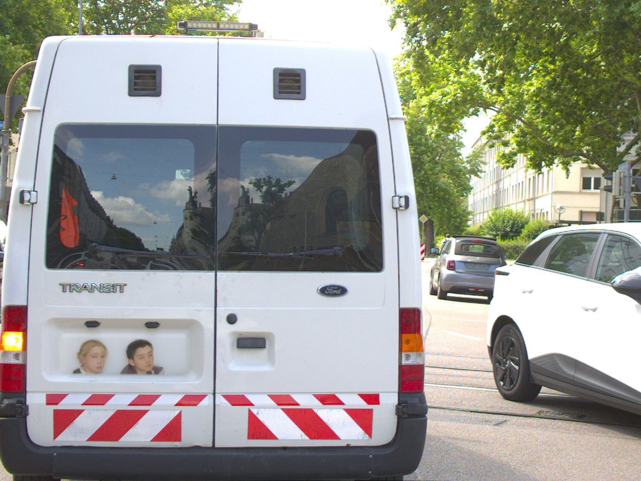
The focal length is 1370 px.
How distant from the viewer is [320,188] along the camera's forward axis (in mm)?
8450

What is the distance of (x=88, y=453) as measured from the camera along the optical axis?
5.91 metres

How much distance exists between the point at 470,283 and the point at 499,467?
23.1 meters

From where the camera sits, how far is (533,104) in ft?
190

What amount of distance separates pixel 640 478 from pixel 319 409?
3061mm

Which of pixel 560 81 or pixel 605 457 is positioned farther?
pixel 560 81

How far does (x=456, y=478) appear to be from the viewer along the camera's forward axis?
8015 millimetres

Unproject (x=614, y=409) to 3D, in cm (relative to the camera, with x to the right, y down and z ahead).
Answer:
(209, 119, 975)

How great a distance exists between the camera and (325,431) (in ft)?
19.4

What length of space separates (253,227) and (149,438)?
279cm

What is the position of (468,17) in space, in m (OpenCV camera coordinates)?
(3.93, -5.85, 36.29)

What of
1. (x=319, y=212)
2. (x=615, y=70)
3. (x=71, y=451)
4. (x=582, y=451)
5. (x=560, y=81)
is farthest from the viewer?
(x=560, y=81)

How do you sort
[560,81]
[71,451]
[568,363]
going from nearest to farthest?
[71,451]
[568,363]
[560,81]

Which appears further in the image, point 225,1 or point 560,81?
point 225,1

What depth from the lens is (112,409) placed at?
230 inches

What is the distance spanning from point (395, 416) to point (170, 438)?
0.98m

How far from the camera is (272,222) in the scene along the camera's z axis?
333 inches

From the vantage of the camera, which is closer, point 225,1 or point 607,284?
point 607,284

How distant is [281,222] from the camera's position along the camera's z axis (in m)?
8.47

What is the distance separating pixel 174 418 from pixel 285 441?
48 cm

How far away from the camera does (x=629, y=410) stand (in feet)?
31.3

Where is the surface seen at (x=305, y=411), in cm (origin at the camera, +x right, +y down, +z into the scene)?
(-6, 73, 590)

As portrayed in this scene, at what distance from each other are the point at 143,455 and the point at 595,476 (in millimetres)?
3417
